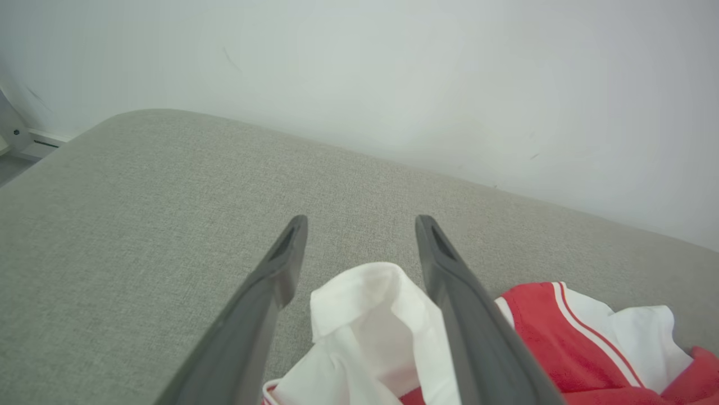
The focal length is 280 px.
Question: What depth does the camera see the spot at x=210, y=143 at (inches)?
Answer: Around 12.4 in.

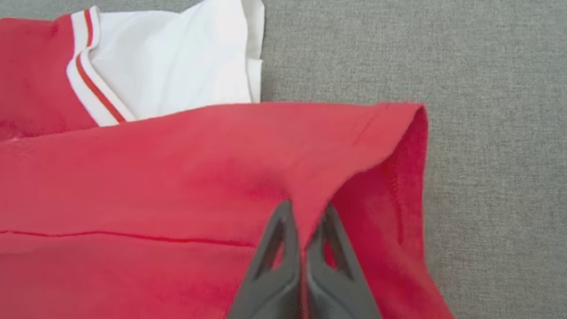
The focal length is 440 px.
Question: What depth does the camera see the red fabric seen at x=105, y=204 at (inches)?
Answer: Around 6.9 in.

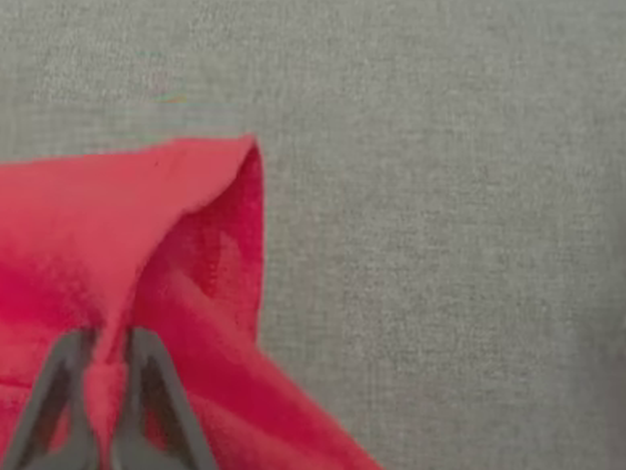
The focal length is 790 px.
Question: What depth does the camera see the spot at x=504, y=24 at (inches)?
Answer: Around 10.7 in.

